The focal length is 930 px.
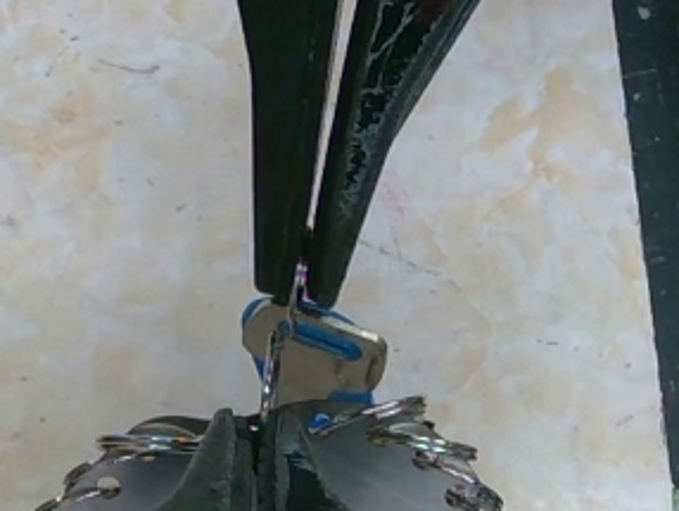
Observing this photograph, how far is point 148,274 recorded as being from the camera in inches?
12.22

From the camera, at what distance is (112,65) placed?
1.216ft

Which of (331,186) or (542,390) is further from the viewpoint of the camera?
(542,390)

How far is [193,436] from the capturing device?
0.15 metres

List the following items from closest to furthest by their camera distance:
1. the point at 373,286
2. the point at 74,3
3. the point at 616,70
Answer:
the point at 373,286, the point at 616,70, the point at 74,3

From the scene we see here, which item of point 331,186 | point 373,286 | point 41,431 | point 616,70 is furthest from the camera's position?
point 616,70

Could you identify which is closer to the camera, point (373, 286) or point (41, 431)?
point (41, 431)

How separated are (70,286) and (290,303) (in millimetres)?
185

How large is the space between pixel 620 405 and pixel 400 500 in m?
0.15

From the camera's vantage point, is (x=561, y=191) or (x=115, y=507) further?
(x=561, y=191)

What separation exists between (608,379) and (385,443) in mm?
150

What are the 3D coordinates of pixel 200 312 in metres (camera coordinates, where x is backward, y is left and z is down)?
(-0.301, 0.046, 0.019)

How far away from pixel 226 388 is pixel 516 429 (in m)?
0.09

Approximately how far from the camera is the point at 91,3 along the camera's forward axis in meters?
0.39

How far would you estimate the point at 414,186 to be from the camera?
1.083ft

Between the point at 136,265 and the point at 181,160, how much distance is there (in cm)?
4.8

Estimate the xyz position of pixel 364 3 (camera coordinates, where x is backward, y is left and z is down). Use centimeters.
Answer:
(-11.3, -0.3, -3.0)

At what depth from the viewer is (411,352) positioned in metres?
0.29

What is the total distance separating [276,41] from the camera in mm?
115

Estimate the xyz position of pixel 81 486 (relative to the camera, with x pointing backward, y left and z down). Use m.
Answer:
(-0.153, 0.044, 0.039)

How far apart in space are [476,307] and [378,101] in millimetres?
189

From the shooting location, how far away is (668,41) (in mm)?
393

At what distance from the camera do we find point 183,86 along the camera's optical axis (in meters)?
0.36
